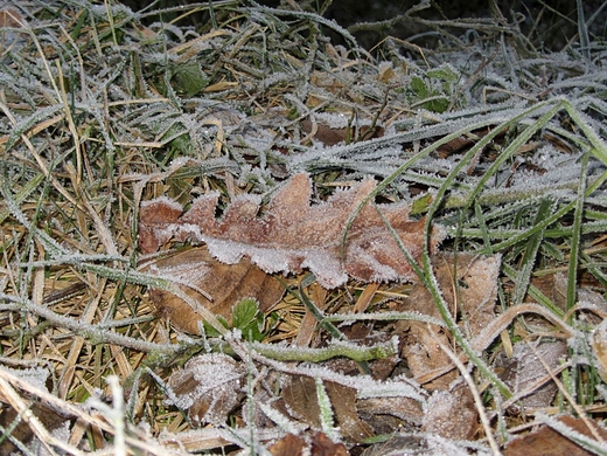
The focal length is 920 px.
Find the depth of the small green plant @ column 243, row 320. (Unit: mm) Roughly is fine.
320 millimeters
